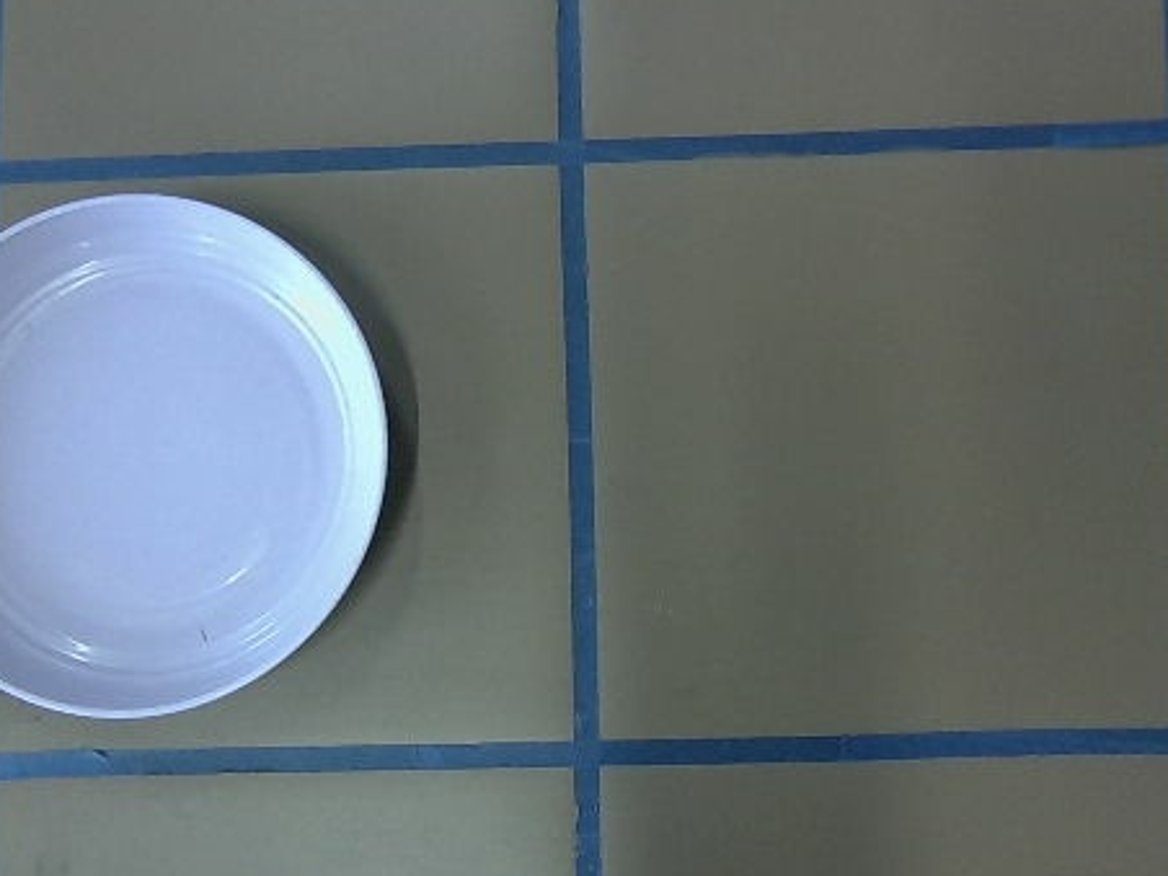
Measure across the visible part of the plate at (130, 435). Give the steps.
Real size ≈ 19.8 cm
Edges: (126, 195), (126, 717)
Size in pixels = 717 - 195 = 522 px
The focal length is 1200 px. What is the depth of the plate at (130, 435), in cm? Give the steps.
Depth = focal length × real size / size in pixels = 1200 × 19.8 / 522 = 45.5 cm
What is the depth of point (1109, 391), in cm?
46.3
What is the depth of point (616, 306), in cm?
47.2
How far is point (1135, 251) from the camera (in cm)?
46.7
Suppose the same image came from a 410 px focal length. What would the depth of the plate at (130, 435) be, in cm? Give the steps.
Depth = focal length × real size / size in pixels = 410 × 19.8 / 522 = 15.6 cm
